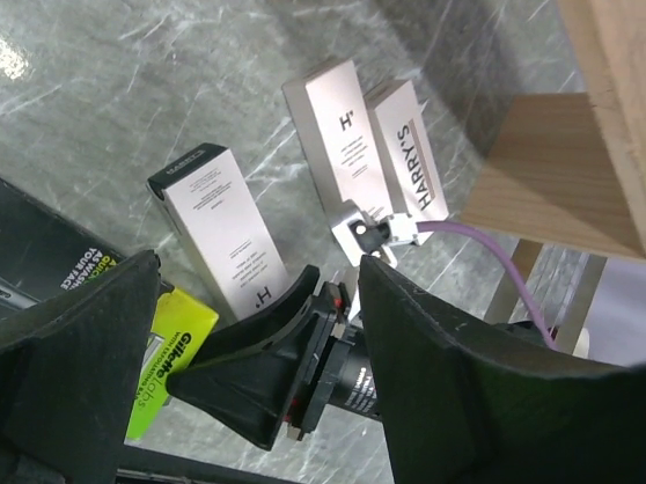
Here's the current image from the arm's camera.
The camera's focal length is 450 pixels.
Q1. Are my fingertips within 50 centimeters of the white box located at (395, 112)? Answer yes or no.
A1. yes

